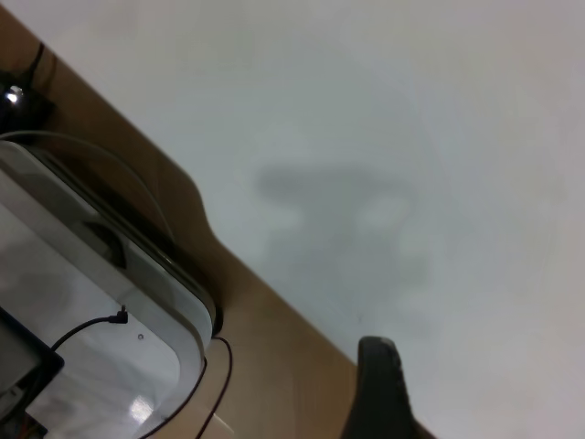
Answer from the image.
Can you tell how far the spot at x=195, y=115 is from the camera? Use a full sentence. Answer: The scene depth at the spot at x=195, y=115 is 48.1 centimetres.
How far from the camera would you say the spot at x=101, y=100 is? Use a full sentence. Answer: Looking through the camera, the spot at x=101, y=100 is about 47.9 centimetres away.
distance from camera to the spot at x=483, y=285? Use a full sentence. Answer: The estimated depth of the spot at x=483, y=285 from the camera is 50.6 centimetres.
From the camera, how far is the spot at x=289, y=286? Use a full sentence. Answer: The z-distance from the camera to the spot at x=289, y=286 is 50.3 centimetres.
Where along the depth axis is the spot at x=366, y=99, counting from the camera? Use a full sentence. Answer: The distance from the camera to the spot at x=366, y=99 is 48.1 centimetres.
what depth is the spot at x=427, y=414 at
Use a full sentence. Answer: The camera sees the spot at x=427, y=414 at a depth of 52.1 centimetres.
